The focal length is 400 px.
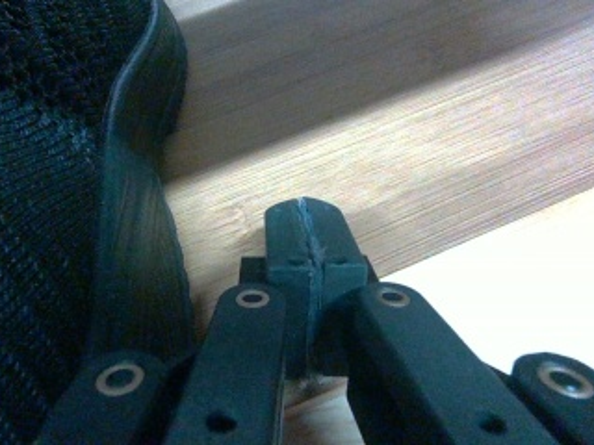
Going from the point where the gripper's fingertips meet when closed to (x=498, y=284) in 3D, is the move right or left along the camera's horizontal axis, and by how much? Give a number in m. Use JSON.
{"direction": "right", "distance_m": 0.052}

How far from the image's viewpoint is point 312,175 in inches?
5.19

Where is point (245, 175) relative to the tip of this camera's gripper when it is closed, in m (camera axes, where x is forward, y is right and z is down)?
(0.020, -0.017, -0.023)

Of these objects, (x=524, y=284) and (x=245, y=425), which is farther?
(x=524, y=284)

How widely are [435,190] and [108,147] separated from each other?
0.092m

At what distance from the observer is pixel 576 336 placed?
0.336ft

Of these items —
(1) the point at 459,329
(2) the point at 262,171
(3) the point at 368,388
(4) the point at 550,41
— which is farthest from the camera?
(4) the point at 550,41

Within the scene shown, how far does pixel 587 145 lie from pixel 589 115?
1.3cm

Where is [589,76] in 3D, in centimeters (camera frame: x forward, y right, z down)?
(14.4, 9.8, -4.9)

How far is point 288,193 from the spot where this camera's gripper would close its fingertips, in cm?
2.3

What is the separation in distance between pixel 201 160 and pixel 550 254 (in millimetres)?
108

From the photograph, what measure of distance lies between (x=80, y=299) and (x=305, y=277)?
0.040 m

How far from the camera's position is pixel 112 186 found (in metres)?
0.085

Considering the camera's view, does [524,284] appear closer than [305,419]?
No

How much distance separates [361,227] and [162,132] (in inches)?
3.04

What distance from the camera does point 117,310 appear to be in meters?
0.066

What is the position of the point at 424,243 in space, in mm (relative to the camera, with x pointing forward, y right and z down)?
(116, 35, 6)

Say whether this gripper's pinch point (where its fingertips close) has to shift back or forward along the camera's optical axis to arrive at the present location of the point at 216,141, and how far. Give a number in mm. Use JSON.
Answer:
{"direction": "forward", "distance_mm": 30}

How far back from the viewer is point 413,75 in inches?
6.00

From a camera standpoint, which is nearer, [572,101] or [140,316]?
[140,316]

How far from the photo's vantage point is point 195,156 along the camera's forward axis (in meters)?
0.141

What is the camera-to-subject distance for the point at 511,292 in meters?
0.107

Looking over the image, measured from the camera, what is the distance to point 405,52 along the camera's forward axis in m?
0.159

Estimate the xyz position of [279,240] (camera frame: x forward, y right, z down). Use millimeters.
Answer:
(84, -4, 4)

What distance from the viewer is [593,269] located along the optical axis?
4.31 inches

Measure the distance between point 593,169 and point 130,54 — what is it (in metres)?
0.143

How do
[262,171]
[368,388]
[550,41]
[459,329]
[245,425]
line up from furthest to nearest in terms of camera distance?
1. [550,41]
2. [262,171]
3. [459,329]
4. [368,388]
5. [245,425]
